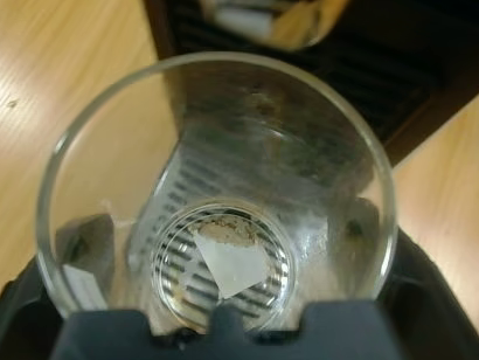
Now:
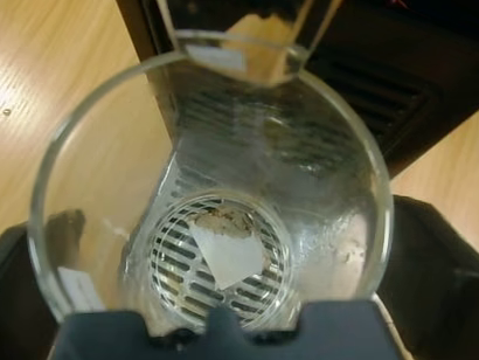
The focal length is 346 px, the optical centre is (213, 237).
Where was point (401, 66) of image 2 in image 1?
[406, 53]
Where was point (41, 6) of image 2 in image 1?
[46, 5]
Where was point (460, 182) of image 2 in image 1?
[454, 183]
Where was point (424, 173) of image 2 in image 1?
[420, 172]
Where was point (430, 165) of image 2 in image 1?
[424, 166]
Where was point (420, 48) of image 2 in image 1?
[424, 35]
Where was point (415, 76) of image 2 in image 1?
[418, 63]
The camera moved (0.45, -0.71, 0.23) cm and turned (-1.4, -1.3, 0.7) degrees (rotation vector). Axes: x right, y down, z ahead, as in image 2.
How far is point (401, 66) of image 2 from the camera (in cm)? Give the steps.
In image 1: (406, 53)
Lens distortion: small
With the camera's turn undone = (406, 53) rotated by (1.4, 1.3, -0.7) degrees = (417, 37)
Parallax in y = 37 − 66 = -29 px
Pixels from centre = 37 − 237 = -200 px
Depth = (focal length × move down − pixels from centre × move ahead) ÷ parallax = (346 × (-0.71) − (-200) × 0.23) ÷ (-29) = (-245.66 − (-46)) ÷ (-29) = -199.66 ÷ (-29) = 6.9 cm
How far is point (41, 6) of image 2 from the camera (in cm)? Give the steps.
In image 1: (46, 5)
Lens distortion: small
With the camera's turn undone = (46, 5) rotated by (1.4, 1.3, -0.7) degrees = (50, -3)
Parallax in x = 50 − 41 = 9 px, too small to triangulate
Estimated depth ≈ 21.7 cm
